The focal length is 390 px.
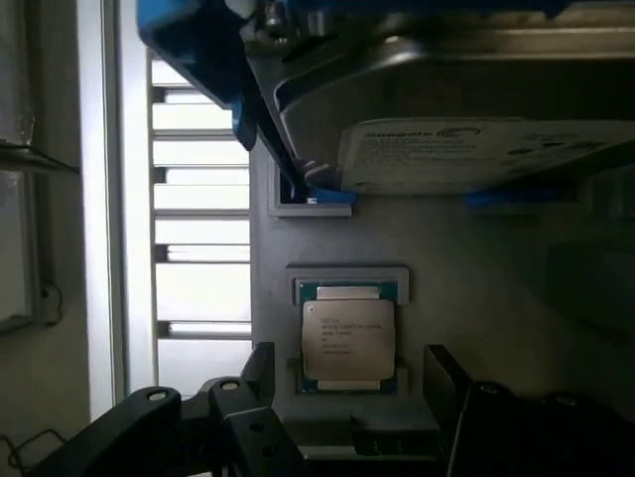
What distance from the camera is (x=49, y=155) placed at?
39.75 inches

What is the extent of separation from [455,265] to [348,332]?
0.203ft

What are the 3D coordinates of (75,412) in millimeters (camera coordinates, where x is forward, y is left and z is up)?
(1083, 675, -476)

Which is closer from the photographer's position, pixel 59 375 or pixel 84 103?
pixel 84 103

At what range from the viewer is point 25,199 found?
3.096 ft

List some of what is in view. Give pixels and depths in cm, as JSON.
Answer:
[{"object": "cpu", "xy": [347, 337], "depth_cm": 18.0}, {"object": "silver hard drive", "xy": [466, 149], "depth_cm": 9.0}]

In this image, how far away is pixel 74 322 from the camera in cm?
106.2

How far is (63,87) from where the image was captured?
1.002 meters

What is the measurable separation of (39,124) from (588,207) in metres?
1.229

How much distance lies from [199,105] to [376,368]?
0.155 metres

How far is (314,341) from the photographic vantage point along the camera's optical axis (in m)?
0.181

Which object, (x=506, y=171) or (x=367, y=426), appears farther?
(x=367, y=426)

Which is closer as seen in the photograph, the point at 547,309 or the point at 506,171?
the point at 506,171

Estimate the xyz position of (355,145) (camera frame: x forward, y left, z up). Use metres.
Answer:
(0.085, -0.009, 0.021)

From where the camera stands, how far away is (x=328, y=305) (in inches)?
7.10

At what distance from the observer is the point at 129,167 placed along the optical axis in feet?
0.656

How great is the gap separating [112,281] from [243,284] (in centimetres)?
6.8

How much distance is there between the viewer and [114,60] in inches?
7.86
